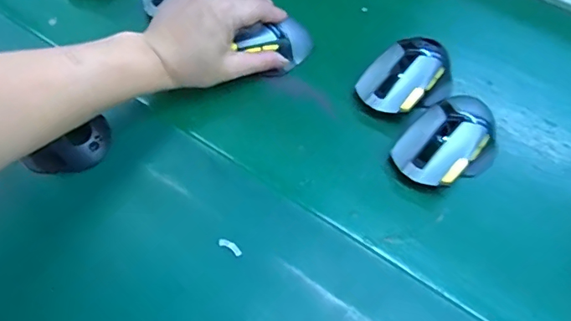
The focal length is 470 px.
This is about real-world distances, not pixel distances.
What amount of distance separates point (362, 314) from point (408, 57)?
25.0 cm

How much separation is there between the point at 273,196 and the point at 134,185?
0.403 feet

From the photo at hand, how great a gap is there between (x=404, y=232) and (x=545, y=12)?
37.3 centimetres

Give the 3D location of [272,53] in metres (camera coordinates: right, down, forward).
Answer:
(-0.013, -0.109, 0.480)

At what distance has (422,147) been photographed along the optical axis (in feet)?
1.386

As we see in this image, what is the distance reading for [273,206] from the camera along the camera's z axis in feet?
1.343

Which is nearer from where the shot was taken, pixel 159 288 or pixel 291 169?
pixel 159 288

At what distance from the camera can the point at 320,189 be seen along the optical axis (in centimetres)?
42.1

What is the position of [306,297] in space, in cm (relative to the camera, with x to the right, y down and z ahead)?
(1.7, 10.7, 36.8)

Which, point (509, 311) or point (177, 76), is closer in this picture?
point (509, 311)

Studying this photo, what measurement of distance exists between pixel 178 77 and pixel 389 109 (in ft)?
0.660

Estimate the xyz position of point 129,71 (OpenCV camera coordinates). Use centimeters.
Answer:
(-13.2, -7.6, 40.0)

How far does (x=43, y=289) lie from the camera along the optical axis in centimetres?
36.2

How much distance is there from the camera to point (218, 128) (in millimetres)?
452

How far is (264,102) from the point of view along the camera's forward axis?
1.543 ft

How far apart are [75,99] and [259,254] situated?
0.627 feet

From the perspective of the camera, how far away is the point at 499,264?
0.405 metres

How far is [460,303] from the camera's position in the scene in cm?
37.3

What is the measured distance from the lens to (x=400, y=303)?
36.4 cm

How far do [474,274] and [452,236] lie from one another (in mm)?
36

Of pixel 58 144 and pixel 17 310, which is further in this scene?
pixel 58 144
